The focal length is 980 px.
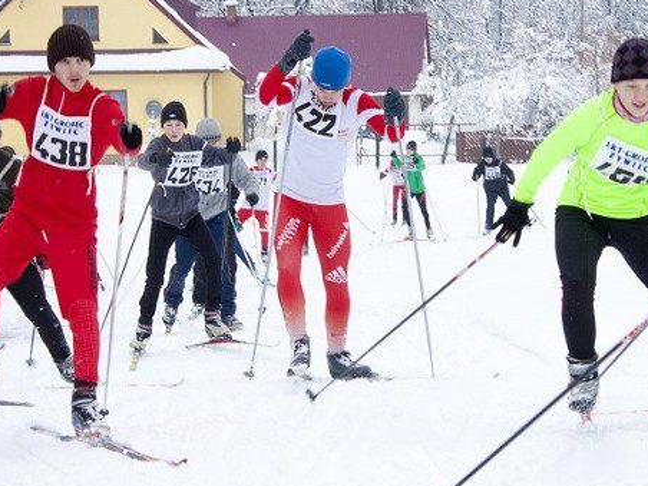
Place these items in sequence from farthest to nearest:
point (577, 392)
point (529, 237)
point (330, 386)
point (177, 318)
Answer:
point (529, 237), point (177, 318), point (330, 386), point (577, 392)

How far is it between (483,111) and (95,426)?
3310 centimetres

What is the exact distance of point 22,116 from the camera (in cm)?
457

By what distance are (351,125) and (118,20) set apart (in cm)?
2819

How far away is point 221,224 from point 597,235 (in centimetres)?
498

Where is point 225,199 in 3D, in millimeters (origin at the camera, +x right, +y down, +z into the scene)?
(-870, -388, 8839)

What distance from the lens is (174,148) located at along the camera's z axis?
7777 mm

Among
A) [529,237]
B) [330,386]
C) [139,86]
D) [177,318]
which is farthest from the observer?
[139,86]

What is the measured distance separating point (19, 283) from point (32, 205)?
854 millimetres

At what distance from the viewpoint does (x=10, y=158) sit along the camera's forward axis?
20.0 ft

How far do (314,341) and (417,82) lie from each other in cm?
3198

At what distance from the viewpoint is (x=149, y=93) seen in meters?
31.9

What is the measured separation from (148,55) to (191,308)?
23.4 meters

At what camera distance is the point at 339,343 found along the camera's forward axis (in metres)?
5.89

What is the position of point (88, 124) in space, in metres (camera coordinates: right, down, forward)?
(-1.08, -0.55, 4.58)

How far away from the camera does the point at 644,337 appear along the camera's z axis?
6833mm

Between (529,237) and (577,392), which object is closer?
(577,392)

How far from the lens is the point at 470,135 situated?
110 feet

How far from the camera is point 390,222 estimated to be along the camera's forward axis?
19.3 metres

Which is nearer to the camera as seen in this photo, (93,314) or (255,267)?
(93,314)

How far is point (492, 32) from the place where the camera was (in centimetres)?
4942

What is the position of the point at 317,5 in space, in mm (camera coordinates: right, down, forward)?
(-310, -11294, 46041)

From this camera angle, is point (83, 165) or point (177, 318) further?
point (177, 318)
